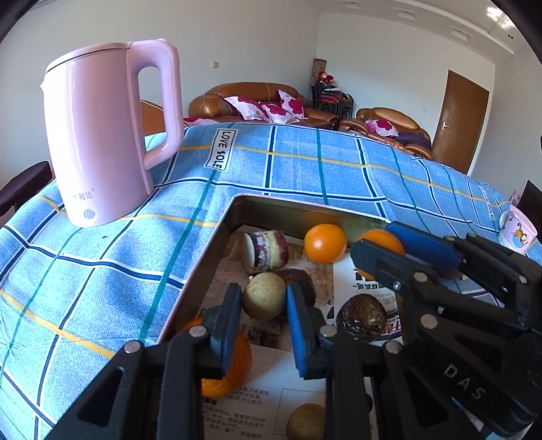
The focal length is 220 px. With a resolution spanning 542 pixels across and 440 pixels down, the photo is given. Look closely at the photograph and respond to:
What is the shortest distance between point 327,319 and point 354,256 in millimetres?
59

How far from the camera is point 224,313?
87 mm

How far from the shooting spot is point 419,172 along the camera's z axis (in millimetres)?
343

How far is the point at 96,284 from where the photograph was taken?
0.134 m

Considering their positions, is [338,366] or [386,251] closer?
[338,366]

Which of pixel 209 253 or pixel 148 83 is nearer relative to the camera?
pixel 209 253

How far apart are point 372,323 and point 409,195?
262 mm

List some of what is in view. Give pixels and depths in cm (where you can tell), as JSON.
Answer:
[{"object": "metal tray", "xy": [298, 208], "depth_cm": 19.1}, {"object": "cut purple fruit", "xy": [266, 251], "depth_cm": 16.1}, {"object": "dark brown fruit", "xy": [364, 314], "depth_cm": 12.6}, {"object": "small cup", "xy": [517, 232]}, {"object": "tall pink kettle", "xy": [110, 134], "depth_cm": 17.9}, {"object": "tan round fruit", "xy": [264, 299], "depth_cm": 10.7}]

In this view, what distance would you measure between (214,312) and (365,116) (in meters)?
3.969

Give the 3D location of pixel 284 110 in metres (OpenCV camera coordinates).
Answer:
(0.170, -1.336, 2.424)

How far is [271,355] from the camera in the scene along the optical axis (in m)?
0.122

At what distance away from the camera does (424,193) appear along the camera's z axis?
32.5cm

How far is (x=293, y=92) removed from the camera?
3002 millimetres

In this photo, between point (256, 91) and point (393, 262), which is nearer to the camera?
point (393, 262)

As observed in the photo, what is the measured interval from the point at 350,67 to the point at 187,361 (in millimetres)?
4624

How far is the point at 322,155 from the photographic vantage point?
1.107ft

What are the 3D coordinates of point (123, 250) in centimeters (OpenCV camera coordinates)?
(-14.2, 2.7, 17.3)

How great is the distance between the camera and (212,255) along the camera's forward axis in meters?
0.150
